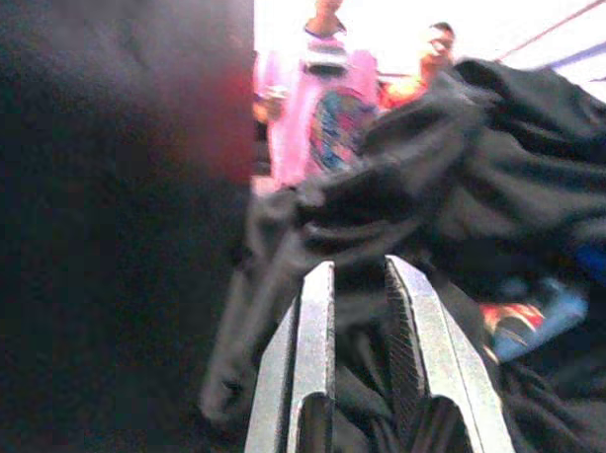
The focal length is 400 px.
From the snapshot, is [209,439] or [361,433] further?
[209,439]

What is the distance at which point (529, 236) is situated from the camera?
0.625ft

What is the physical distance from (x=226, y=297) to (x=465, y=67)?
0.675 ft

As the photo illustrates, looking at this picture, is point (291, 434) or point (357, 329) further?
point (357, 329)

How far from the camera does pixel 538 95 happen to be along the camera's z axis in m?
0.209

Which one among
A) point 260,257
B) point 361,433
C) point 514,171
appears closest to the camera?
point 361,433

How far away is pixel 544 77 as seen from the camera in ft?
0.702

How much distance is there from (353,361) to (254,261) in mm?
121

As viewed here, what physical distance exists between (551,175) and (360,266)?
0.341 feet

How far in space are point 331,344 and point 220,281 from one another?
0.612 feet

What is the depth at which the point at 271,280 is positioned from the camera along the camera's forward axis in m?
0.228

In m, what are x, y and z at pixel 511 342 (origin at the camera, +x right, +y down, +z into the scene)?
(0.102, 0.057, 0.194)

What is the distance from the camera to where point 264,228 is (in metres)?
0.298

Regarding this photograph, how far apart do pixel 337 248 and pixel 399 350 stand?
0.141 meters

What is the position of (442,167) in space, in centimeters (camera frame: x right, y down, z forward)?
(7.1, -3.0, 20.3)

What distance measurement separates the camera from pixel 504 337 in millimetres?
196

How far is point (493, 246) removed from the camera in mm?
199

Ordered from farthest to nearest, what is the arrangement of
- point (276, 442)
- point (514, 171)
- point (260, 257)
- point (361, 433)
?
point (260, 257)
point (514, 171)
point (361, 433)
point (276, 442)

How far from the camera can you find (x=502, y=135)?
0.207 metres

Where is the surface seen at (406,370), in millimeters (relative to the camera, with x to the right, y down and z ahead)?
(18, 26, 71)

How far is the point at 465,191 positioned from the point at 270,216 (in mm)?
143

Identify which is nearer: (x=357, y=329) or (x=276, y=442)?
(x=276, y=442)

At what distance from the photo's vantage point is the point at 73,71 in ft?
0.299
